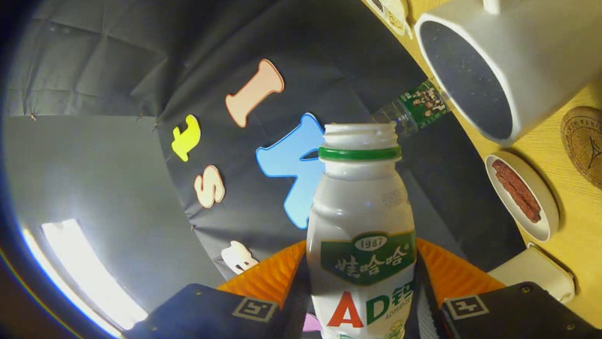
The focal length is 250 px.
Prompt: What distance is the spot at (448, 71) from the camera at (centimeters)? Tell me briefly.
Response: The spot at (448, 71) appears at a camera distance of 10.0 centimeters.

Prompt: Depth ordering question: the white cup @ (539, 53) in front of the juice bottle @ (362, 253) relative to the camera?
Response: yes

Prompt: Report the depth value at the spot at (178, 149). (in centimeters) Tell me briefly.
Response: Along the camera's viewing axis, the spot at (178, 149) is 117.4 centimeters out.

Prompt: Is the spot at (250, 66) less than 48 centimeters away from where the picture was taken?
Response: no

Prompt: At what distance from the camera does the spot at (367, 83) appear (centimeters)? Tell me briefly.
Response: The camera sees the spot at (367, 83) at a depth of 70.7 centimeters.

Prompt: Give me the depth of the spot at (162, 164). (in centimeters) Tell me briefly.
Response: The spot at (162, 164) lies at roughly 128.1 centimeters from the camera.

